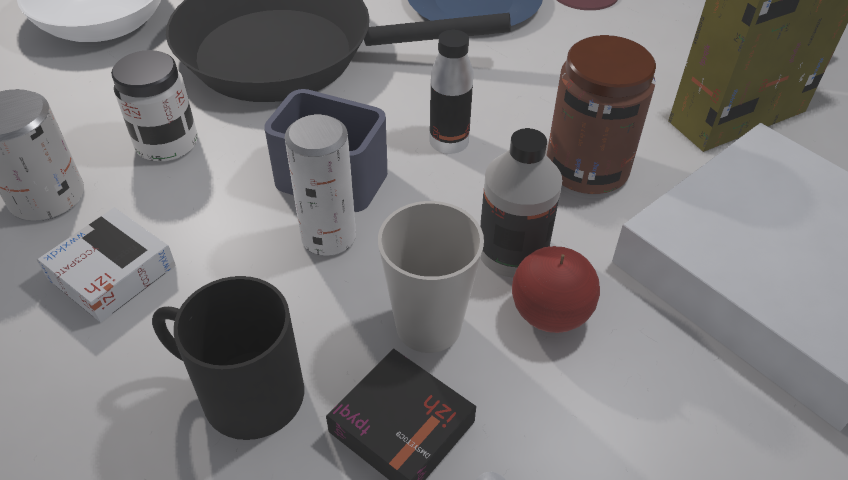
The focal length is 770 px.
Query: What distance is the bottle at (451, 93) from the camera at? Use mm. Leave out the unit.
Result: 773
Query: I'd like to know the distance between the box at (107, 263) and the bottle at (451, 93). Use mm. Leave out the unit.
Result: 362
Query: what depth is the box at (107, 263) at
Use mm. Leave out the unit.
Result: 687
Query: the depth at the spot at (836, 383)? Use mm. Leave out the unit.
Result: 594
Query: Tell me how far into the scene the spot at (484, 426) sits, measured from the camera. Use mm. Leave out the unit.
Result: 616
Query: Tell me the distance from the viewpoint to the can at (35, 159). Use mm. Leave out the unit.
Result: 708
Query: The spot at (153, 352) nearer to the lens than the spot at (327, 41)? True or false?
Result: True
